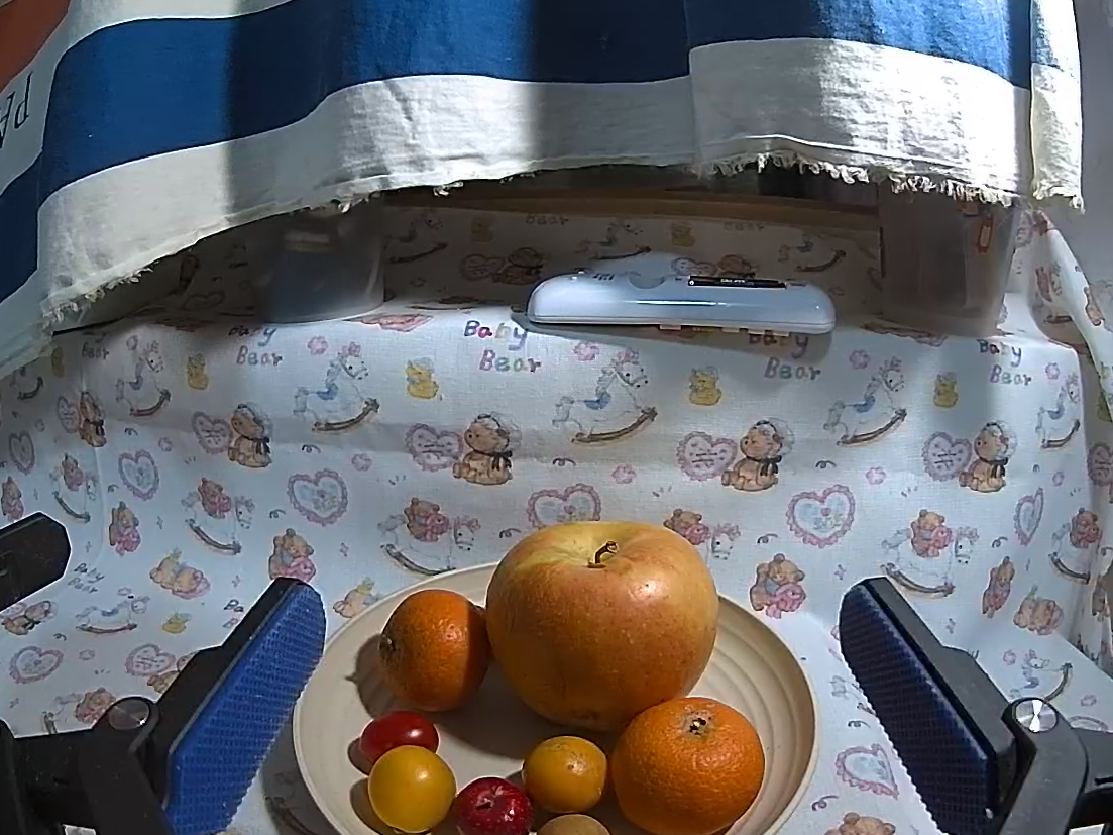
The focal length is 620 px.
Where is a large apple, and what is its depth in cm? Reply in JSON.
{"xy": [602, 621], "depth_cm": 19.1}
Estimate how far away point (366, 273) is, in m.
0.32
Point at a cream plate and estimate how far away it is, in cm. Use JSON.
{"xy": [772, 679], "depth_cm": 23.2}
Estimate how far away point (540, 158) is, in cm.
28.1
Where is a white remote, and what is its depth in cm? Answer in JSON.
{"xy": [679, 304], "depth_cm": 27.1}
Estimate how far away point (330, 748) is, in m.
0.19
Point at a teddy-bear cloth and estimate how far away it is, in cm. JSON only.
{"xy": [482, 448], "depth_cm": 29.9}
